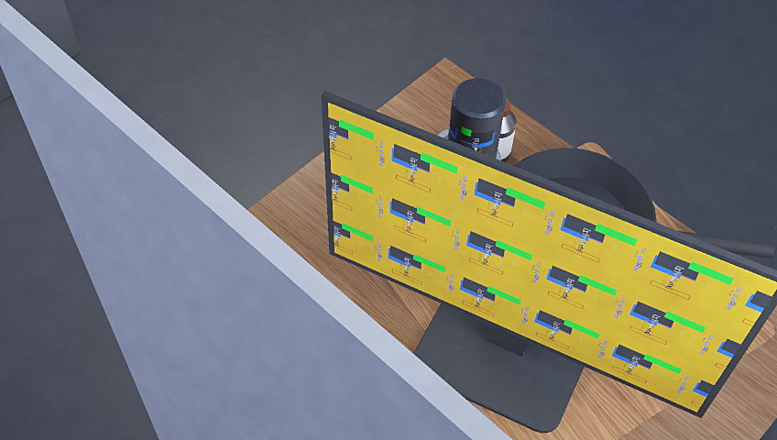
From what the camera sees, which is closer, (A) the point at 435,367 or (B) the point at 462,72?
(A) the point at 435,367

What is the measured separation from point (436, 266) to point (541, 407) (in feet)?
0.810

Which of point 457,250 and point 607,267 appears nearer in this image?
point 607,267

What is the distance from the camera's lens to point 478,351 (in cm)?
141.7

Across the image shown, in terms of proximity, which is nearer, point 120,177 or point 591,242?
point 120,177

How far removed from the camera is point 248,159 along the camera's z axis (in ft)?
7.857

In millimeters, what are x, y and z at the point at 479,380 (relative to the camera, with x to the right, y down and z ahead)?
(125, 220, 1391)

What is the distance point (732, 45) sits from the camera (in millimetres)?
2640

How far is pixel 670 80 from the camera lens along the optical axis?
2.566m

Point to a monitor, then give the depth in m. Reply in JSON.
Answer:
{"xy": [534, 273], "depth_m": 1.225}

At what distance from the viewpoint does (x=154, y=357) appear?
139.7 centimetres

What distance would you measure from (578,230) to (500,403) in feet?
1.150

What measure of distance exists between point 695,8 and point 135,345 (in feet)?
6.194

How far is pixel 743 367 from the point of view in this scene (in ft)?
4.667

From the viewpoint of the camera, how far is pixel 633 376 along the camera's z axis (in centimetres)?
129.6

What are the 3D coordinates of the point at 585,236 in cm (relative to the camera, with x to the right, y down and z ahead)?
(21.8, 1.9, 112.3)

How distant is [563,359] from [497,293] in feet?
0.601

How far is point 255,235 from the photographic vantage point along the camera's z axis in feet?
2.676
